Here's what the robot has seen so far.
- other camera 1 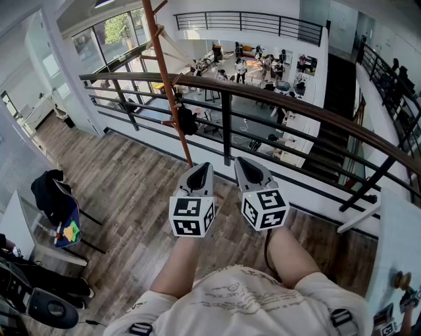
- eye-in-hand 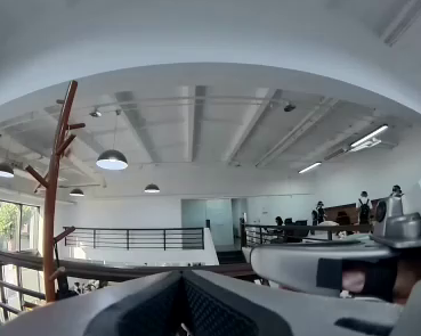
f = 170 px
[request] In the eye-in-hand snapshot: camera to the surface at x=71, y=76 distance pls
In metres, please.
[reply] I'd estimate 0.94 m.
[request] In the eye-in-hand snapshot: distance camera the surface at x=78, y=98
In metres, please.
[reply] Depth: 1.11 m.
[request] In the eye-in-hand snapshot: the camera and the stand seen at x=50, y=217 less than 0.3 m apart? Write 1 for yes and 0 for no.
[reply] 0
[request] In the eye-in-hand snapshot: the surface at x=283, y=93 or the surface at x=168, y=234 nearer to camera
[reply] The surface at x=283, y=93 is closest.
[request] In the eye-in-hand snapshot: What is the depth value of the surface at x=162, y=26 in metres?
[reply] It's about 1.14 m away.
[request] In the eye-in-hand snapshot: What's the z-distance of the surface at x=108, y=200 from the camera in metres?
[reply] The depth is 5.82 m.
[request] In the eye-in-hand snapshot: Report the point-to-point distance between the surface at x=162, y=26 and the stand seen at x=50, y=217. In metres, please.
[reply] Just about 1.49 m.
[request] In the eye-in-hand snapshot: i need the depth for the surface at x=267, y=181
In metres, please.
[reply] Its depth is about 6.80 m.
